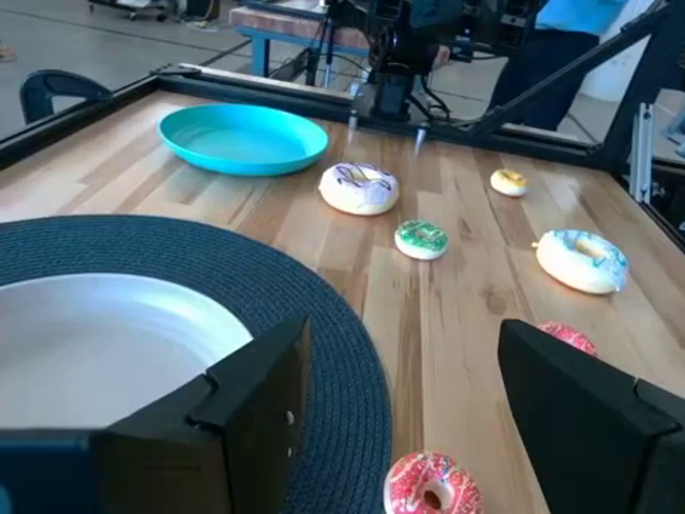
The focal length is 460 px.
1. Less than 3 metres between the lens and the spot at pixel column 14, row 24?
no
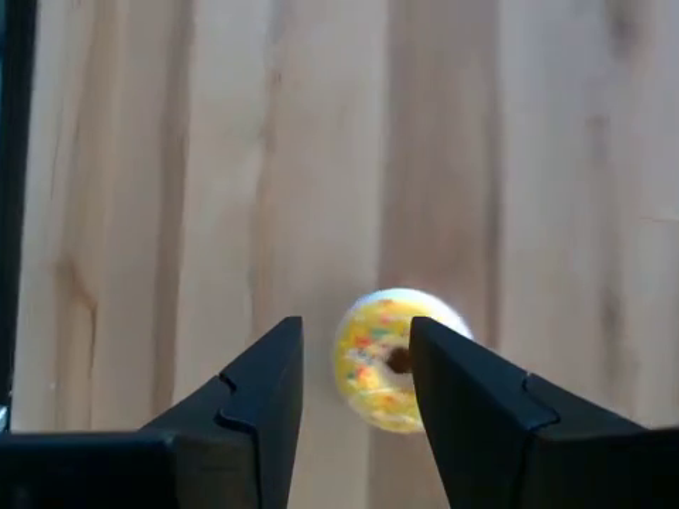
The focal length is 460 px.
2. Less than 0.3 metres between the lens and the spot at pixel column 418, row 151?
yes
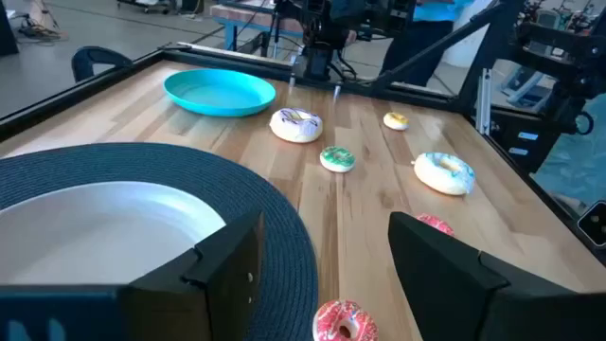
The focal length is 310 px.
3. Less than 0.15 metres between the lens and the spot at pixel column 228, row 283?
yes
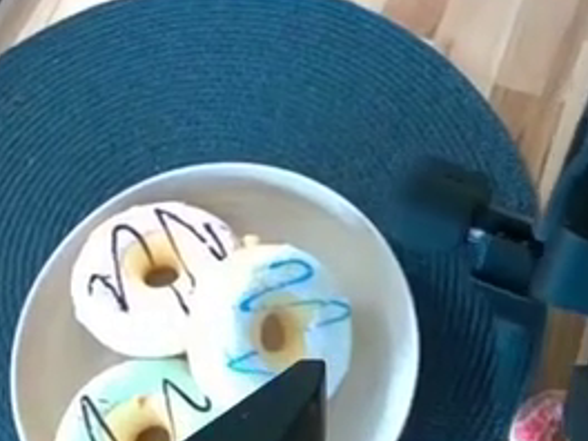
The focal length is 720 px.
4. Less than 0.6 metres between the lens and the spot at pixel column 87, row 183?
yes
